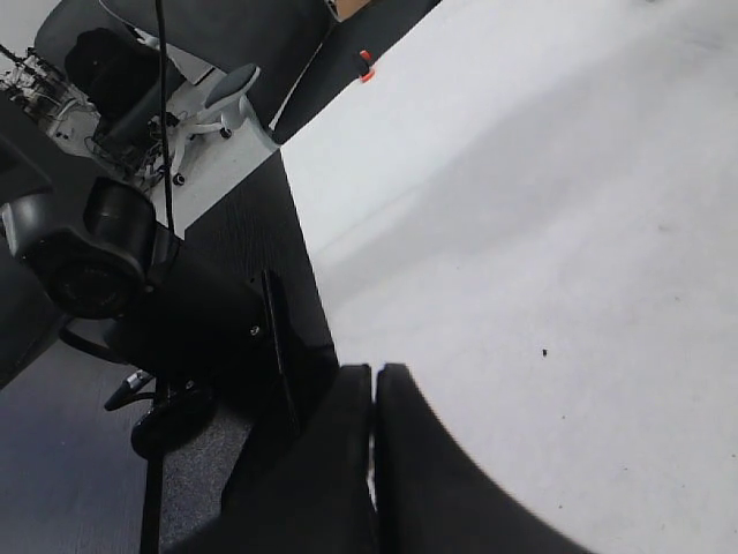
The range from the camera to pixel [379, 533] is 10.2 cm.
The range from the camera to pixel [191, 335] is 40.2 cm.
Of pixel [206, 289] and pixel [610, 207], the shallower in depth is pixel [610, 207].
